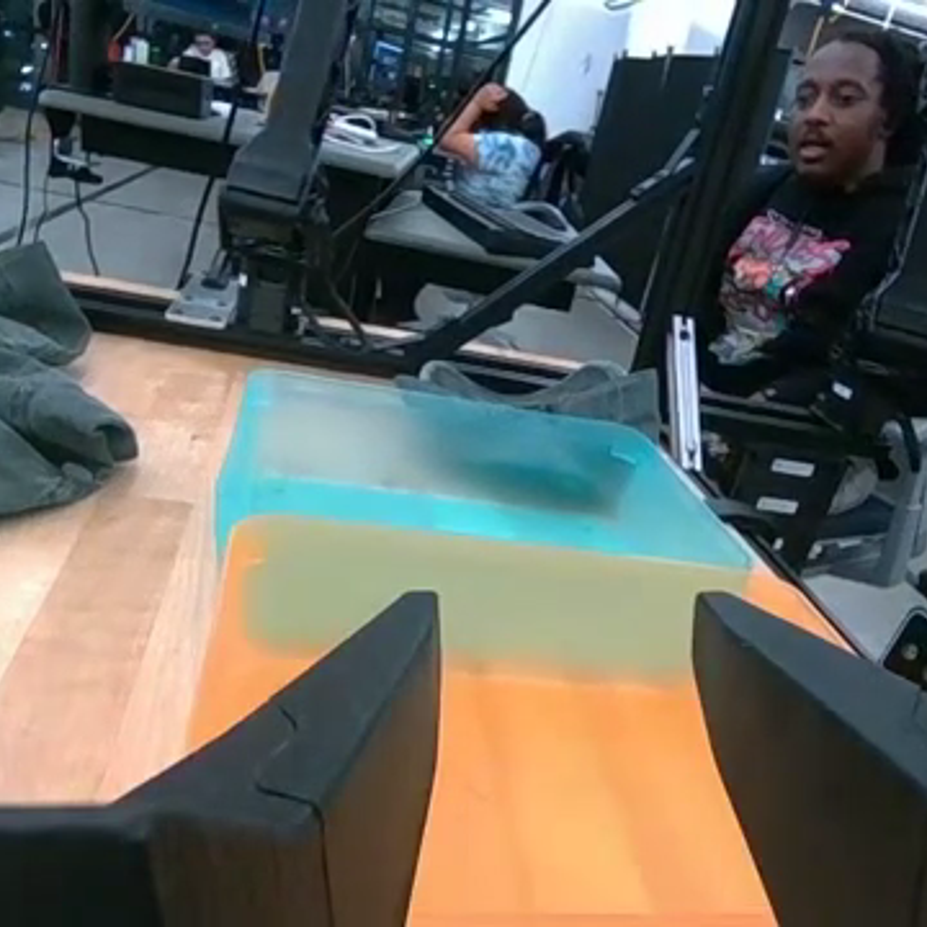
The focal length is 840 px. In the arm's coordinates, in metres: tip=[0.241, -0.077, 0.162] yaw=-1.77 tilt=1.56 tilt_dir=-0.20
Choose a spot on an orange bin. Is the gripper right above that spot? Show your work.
Orange bin: pixel (500, 776)
Going straight down, the gripper lands: below the image
Error right in the image ≈ 0.038 m
Error up in the image ≈ 0.175 m
Image right, in the arm's axes = (cos(yaw), sin(yaw)) = (cos(-1.77), sin(-1.77)) = (-0.198, -0.980)
Image up, in the arm's axes = (-sin(yaw), cos(yaw)) = (0.980, -0.198)
Move = error right × image right + error up × image up = 0.038 × (-0.198, -0.980) + 0.175 × (0.980, -0.198) = (0.164, -0.072) m
New position = tip + move = (0.241, -0.077) + (0.164, -0.072) = (0.405, -0.149) m
Length of the move = √(0.164² + (-0.072)²) = 0.179 m
Lined up (within 0.02 m)? 0.179 ≥ 0.02, so no
